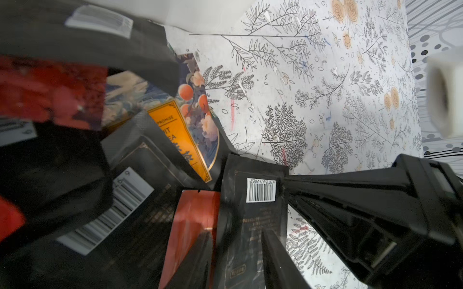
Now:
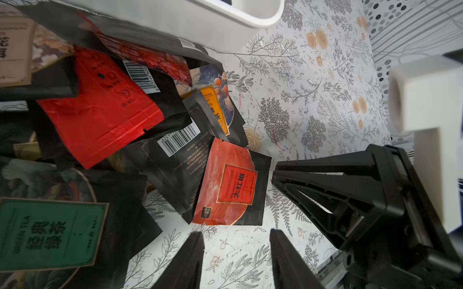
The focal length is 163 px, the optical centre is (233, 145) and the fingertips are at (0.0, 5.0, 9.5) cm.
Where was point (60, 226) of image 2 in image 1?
out of view
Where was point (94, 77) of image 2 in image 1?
out of view
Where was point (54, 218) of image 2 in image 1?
out of view
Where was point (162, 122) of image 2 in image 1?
[44, 212]
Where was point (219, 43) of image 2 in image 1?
[190, 17]
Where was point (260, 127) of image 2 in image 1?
[264, 152]
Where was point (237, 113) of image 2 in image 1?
[225, 141]
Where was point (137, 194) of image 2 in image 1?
out of view
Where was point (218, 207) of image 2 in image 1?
out of view
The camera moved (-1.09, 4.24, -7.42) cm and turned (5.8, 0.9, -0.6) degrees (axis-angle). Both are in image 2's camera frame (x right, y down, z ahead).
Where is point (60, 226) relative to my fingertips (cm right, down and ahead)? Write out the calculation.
In image 1: out of view, so can't triangulate
Estimated depth ≈ 10.1 cm
Right of the camera ≈ -10.8 cm
Down from the camera ≈ 4.7 cm
Offset = (right, down, depth) − fingertips = (-10.8, 4.7, 10.1) − (0.0, 5.0, 9.5) = (-10.8, -0.3, 0.6) cm
Is that point where the fingertips would close? no
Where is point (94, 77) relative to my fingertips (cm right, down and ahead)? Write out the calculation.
In image 1: out of view, so can't triangulate
Estimated depth ≈ 10.4 cm
Right of the camera ≈ -8.9 cm
Down from the camera ≈ -4.1 cm
Offset = (right, down, depth) − fingertips = (-8.9, -4.1, 10.4) − (0.0, 5.0, 9.5) = (-8.9, -9.1, 0.9) cm
Is that point where the fingertips would close? no
